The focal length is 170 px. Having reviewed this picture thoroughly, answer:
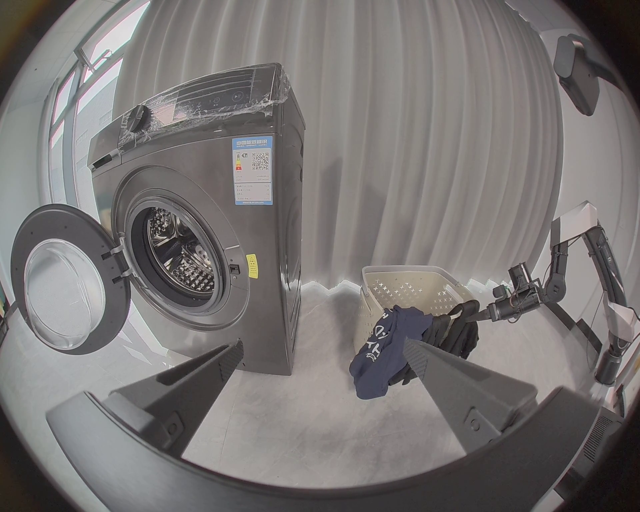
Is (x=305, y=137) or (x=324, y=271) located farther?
(x=324, y=271)

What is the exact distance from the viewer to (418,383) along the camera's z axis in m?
0.520

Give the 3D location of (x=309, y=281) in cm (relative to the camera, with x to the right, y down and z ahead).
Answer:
(-6.3, 15.7, 106.1)

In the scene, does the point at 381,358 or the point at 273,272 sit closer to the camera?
the point at 273,272

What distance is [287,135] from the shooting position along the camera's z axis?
0.279 meters

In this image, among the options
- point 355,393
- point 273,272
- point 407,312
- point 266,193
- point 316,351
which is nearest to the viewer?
point 266,193

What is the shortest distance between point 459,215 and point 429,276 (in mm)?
536

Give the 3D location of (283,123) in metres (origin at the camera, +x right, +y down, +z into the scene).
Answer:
(-0.060, -0.217, 0.240)

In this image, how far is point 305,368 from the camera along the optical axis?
59.6cm

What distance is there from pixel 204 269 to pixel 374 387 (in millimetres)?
700

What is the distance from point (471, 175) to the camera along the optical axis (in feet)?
2.382

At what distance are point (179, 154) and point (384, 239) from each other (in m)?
0.881

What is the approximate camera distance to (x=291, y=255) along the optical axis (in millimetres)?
439

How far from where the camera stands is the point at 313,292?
1.026m

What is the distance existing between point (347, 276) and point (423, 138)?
87.9cm

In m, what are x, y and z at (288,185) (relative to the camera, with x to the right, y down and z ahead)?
(-0.063, -0.145, 0.338)

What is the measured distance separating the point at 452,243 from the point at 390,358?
3.005 ft

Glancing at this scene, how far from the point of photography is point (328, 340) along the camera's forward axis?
0.722 metres

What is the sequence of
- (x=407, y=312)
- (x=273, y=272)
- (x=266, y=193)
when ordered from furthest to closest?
(x=407, y=312) > (x=273, y=272) > (x=266, y=193)

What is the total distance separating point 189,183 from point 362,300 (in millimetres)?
562

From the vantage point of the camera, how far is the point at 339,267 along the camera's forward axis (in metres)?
1.006

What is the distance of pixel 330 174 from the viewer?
2.521 ft

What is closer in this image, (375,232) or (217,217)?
(217,217)
